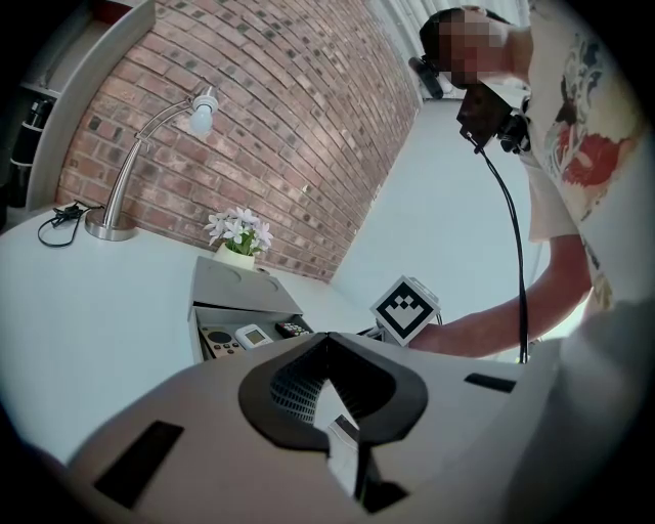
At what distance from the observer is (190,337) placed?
0.174 m

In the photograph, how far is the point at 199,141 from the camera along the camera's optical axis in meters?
0.326

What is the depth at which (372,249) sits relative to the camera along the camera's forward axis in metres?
0.987

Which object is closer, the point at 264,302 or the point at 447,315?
the point at 264,302

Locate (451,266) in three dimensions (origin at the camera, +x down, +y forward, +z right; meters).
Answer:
(0.044, 0.715, 0.698)

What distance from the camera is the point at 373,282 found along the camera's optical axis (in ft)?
3.076

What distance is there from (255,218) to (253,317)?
0.889 feet

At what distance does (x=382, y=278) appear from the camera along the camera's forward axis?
914mm

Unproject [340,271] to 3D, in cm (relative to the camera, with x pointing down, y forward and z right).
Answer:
(9.1, 107.3, 10.6)

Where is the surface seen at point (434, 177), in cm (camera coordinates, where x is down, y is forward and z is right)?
(-54.6, 84.4, 73.4)

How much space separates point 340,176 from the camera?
755mm

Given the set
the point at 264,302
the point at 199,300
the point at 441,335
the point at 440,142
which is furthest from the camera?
the point at 440,142

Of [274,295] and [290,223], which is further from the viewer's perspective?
[290,223]

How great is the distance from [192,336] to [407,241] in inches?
40.00

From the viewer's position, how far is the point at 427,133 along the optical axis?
90.8 centimetres

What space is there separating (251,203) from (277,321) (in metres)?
0.445

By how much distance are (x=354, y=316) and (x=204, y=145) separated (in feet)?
2.852

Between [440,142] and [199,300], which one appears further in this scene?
[440,142]

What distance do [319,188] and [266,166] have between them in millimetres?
278

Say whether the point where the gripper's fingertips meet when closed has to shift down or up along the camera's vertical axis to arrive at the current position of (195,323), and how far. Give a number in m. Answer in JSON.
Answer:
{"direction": "down", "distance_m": 0.037}

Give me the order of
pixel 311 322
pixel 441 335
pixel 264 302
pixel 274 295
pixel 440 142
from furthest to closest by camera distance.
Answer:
pixel 440 142
pixel 311 322
pixel 274 295
pixel 264 302
pixel 441 335

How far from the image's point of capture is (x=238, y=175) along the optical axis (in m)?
0.461

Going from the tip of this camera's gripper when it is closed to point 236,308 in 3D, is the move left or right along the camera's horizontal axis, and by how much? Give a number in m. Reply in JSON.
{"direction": "left", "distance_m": 0.168}

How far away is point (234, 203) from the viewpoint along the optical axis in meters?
0.493

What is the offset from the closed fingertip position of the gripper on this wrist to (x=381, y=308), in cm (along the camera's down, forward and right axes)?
(1.1, 7.8, 6.4)

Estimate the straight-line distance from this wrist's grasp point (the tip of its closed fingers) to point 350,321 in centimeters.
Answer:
53.8

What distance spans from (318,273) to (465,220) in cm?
95.1
